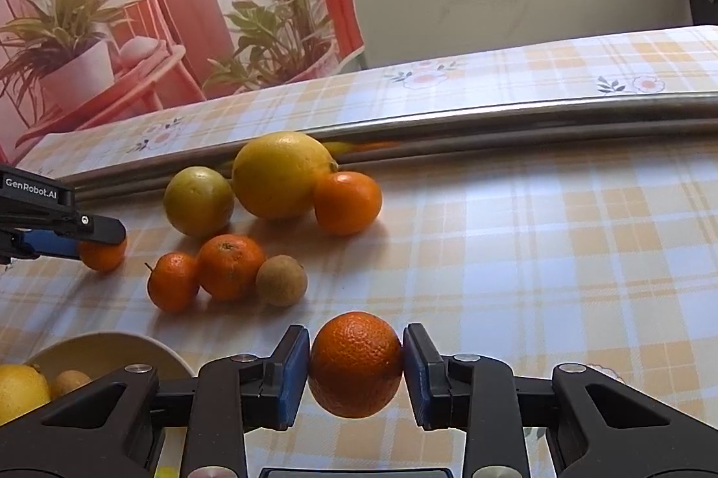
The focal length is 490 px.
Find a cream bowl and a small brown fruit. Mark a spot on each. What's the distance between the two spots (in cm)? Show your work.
Cream bowl: at (113, 351), depth ≈ 22.8 cm
Small brown fruit: at (281, 281), depth ≈ 24.1 cm
Difference in the image plane ≈ 9.9 cm
Depth difference = 24.1 − 22.8 = 1.3 cm
Total distance = √(difference in the image plane² + depth difference²) = √(9.9² + 1.3²) = 10.0 cm
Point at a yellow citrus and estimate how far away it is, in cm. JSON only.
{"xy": [4, 399], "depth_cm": 18.3}
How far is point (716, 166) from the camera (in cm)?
23.3
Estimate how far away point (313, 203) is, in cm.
28.5
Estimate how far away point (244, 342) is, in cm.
24.1
